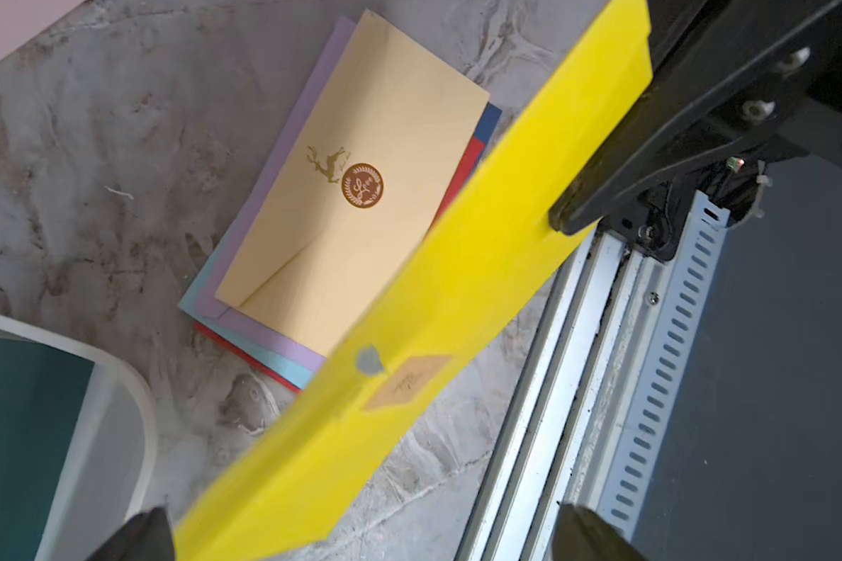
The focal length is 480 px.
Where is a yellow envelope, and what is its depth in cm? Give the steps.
Pixel: (351, 204)
Endpoints: (283, 332), (431, 54)
Size in pixels = √((431 - 283)² + (332 - 54)²) = 315 px
Actual size ≈ 22.2 cm
Depth = focal length × actual size / size in pixels = 480 × 22.2 / 315 = 33.8 cm
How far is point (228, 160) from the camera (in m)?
0.324
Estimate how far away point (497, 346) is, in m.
0.359
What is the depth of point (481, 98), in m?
0.369
